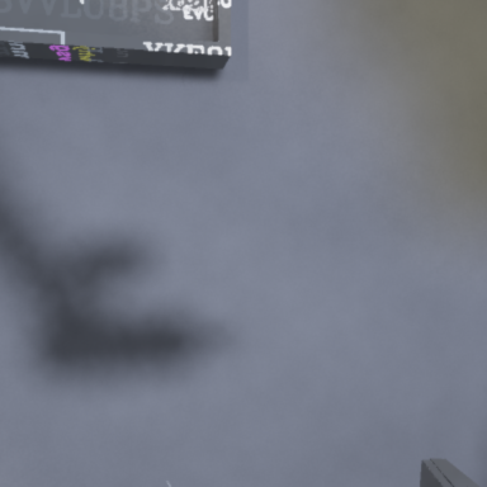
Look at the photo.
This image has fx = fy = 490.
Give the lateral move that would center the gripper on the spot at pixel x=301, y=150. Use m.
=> 0.047 m right.
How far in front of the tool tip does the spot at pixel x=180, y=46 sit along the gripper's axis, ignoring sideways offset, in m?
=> 0.104 m.
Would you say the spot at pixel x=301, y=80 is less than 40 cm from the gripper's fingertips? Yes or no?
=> Yes.
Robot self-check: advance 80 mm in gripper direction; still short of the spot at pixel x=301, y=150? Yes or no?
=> Yes.
